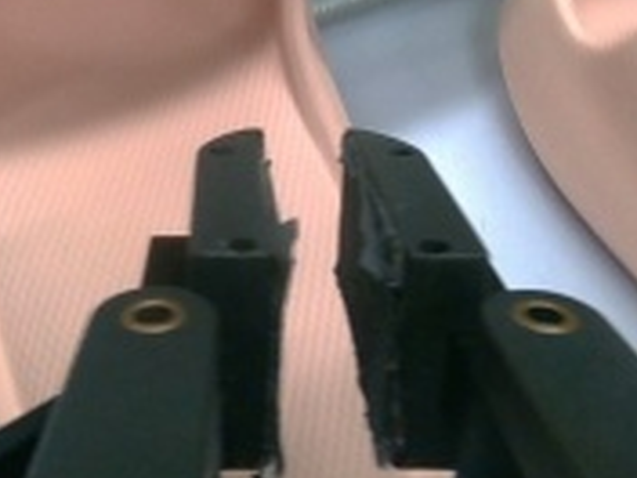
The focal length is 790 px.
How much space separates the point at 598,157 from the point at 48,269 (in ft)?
0.409

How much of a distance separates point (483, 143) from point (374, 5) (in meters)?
0.054

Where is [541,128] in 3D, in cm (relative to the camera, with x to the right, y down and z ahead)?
(5.4, -2.7, 19.6)

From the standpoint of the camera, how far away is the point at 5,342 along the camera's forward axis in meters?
0.156

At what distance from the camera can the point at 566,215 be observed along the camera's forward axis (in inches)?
7.92

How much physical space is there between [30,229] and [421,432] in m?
0.115

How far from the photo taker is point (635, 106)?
6.74 inches

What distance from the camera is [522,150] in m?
0.210

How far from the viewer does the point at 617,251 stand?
189 mm

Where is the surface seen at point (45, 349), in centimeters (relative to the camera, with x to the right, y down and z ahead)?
(-5.6, 2.2, 15.6)

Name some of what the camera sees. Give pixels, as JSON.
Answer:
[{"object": "pink slipper", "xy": [103, 63]}]

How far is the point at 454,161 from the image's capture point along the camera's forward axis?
206 mm

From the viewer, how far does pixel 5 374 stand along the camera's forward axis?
14.9cm

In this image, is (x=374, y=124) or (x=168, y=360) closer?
(x=168, y=360)

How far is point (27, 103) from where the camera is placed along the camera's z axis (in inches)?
7.34

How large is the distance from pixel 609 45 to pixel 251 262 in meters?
0.126
